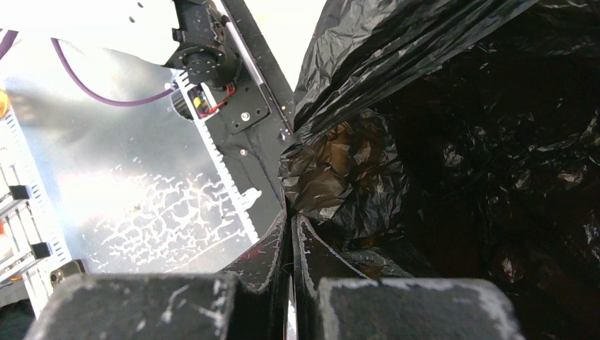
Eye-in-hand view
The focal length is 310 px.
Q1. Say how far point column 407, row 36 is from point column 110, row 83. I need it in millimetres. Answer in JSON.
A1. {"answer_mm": 583}

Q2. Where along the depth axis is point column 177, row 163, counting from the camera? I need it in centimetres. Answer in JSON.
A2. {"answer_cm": 49.9}

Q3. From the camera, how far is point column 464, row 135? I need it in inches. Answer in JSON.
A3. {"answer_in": 12.8}

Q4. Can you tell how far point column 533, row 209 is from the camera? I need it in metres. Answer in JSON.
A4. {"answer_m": 0.306}

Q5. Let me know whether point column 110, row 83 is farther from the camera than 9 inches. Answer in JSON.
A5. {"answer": true}

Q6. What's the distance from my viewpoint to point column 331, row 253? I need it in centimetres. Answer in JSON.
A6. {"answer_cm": 9.1}

